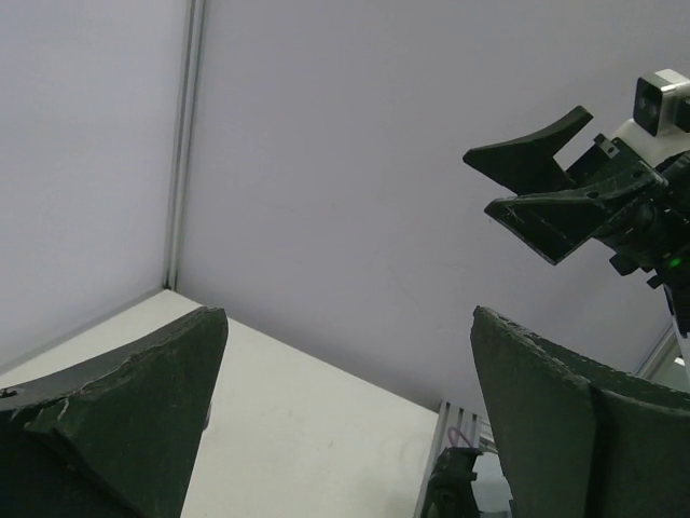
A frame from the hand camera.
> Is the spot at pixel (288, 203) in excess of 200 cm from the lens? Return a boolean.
false
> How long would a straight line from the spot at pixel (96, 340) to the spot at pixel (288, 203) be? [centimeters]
46.6
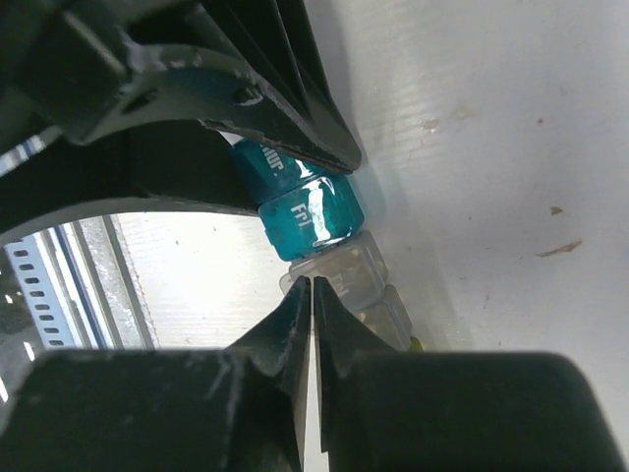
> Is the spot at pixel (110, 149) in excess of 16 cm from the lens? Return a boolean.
false
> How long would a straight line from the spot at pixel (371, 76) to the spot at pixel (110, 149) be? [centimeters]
10.4
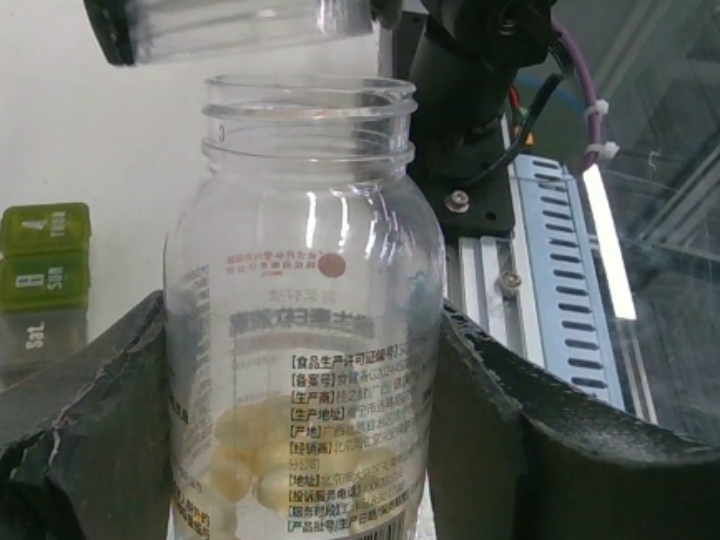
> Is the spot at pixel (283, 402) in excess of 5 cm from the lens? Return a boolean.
true
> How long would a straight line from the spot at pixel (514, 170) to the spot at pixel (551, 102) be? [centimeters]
8.0
